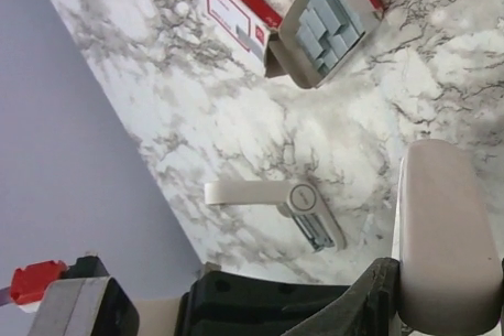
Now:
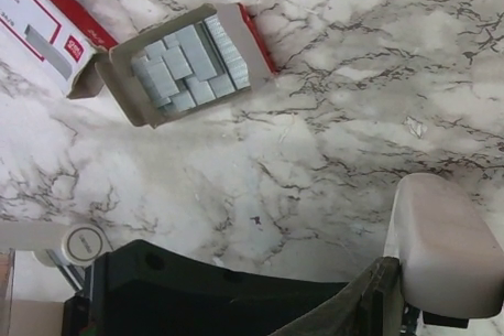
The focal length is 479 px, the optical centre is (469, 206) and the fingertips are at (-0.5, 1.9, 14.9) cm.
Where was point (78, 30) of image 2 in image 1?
[259, 18]
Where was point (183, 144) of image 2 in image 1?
[343, 100]
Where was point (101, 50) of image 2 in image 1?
[274, 30]
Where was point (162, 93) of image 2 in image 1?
[314, 56]
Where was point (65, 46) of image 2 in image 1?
[255, 35]
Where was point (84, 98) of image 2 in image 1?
[279, 76]
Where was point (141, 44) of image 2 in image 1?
[296, 17]
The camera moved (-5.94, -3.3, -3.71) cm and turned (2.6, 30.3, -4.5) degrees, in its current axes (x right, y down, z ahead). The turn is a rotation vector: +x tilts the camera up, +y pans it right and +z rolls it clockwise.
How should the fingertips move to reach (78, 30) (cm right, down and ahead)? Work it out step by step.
In image 1: (259, 18)
Lens distortion: small
Without the rotation = (259, 18) rotated by (-2.6, -30.3, 4.5) degrees = (-147, -85)
Parallax in x = -147 - 78 = -225 px
Pixels from centre = -147 - 469 = -616 px
Depth = (focal length · move right - pixels from centre · move ahead) / parallax = (479 · (-5.94) - (-616) · (-3.71)) / (-225) = (-2845.26 - 2285.36) / (-225) = -5130.62 / (-225) = 22.8 cm
Right of the camera ≈ -18.9 cm
Down from the camera ≈ -8.5 cm
From the fingertips = (right, down, depth) - fingertips = (-18.9, -8.5, 22.8) - (-0.5, 1.9, 14.9) = (-18.4, -10.4, 7.9) cm
Is that point where the fingertips would close? no
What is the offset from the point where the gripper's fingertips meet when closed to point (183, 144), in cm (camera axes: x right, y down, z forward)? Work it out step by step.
In image 1: (343, 100)
Lens distortion: small
Without the rotation = (343, 100) rotated by (-2.6, -30.3, 4.5) degrees = (7, 64)
Parallax in x = 7 - 183 = -176 px
Pixels from centre = 7 - 469 = -462 px
Depth = (focal length · move right - pixels from centre · move ahead) / parallax = (479 · (-5.94) - (-462) · (-3.71)) / (-176) = (-2845.26 - 1714.02) / (-176) = -4559.28 / (-176) = 25.9 cm
Right of the camera = (x - centre x) · depth / focal length = (183 - 469) · 25.9 / 479 = -15.5 cm
Down from the camera = (y - centre y) · depth / focal length = (144 - 206) · 25.9 / 479 = -3.4 cm
From the fingertips = (right, down, depth) - fingertips = (-15.5, -3.4, 25.9) - (-0.5, 1.9, 14.9) = (-15.0, -5.3, 11.0) cm
Is that point where the fingertips would close? no
